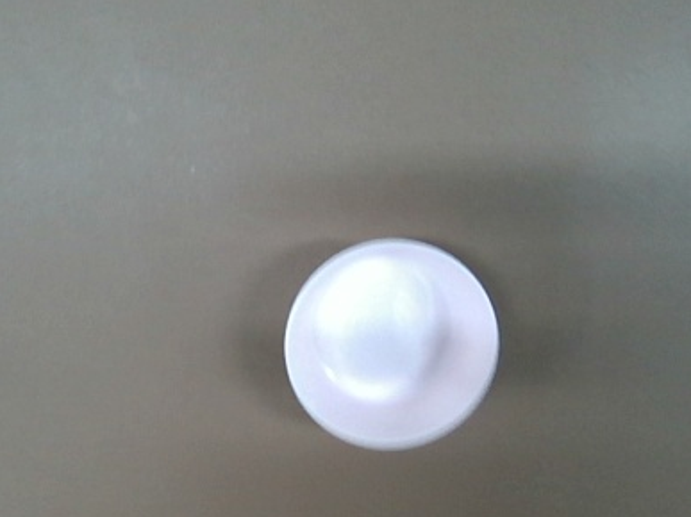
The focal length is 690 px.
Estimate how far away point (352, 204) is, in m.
0.407
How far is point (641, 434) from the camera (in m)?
0.440
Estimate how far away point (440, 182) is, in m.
0.404
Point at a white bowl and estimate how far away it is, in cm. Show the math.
Position in the image: (391, 328)
Edges: (284, 344), (497, 344)
Size in pixels = 497 - 284 = 213 px
True size ≈ 12.4 cm
Depth = focal length * true size / size in pixels = 690 * 12.4 / 213 = 40.2 cm
